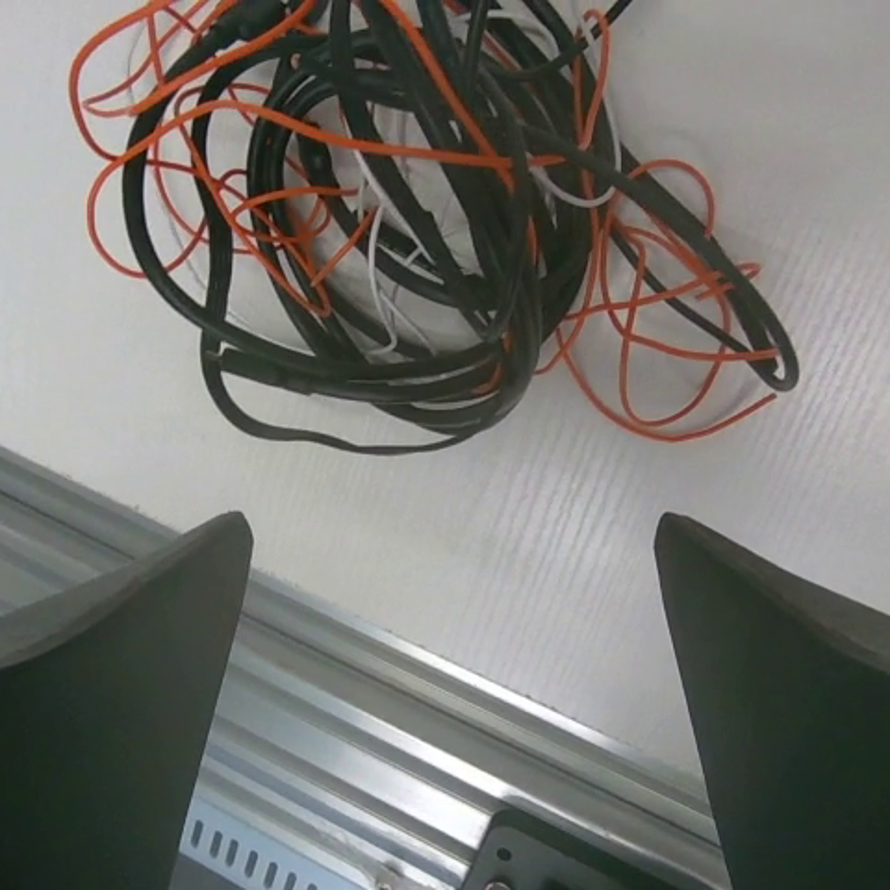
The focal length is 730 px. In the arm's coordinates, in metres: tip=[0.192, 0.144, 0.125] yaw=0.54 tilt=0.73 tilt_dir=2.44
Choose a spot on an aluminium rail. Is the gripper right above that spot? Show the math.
Aluminium rail: pixel (321, 742)
Going straight down, the gripper lands at: (539, 440)
Offset right in the picture ≈ -0.096 m
Offset up in the picture ≈ -0.142 m
Picture right, in the arm's axes = (cos(yaw), sin(yaw)) = (cos(0.54), sin(0.54)) = (0.858, 0.514)
Picture up, in the arm's axes = (-sin(yaw), cos(yaw)) = (-0.514, 0.858)
Move = offset right × picture right + offset up × picture up = -0.096 × (0.858, 0.514) + (-0.142) × (-0.514, 0.858) = (-0.009, -0.171) m
Target = tip + move = (0.192, 0.144) + (-0.009, -0.171) = (0.183, -0.027) m
Distance to move = √((-0.009)² + (-0.171)²) = 0.171 m
Lined up (within 0.02 m)? 0.171 ≥ 0.02, so no
